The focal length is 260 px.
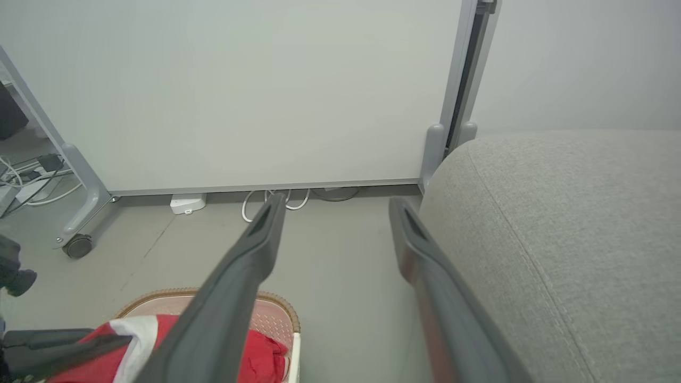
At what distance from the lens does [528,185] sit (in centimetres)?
26.6

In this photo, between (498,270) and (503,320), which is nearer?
(503,320)

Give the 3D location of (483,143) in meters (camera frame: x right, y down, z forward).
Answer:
(0.201, -0.063, 0.358)

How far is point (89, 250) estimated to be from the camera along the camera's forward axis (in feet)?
2.209

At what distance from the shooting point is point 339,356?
0.461m

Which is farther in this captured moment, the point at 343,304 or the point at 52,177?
the point at 52,177

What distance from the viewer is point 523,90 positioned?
56.7 centimetres

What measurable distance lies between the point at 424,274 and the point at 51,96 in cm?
88.8

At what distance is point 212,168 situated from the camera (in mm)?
700

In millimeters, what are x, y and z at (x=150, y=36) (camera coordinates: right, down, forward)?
(-373, -302, 499)

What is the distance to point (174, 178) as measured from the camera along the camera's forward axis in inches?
28.37

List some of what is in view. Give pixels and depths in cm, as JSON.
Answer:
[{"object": "pale panel", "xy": [239, 90], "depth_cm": 56.9}]

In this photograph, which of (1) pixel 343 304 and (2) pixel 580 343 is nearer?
(2) pixel 580 343

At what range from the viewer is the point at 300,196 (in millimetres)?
808

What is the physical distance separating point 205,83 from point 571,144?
0.650 m

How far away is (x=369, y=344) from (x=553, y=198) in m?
0.391

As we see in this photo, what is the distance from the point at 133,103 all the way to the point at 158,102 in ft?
0.199

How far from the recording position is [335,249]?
64.9cm
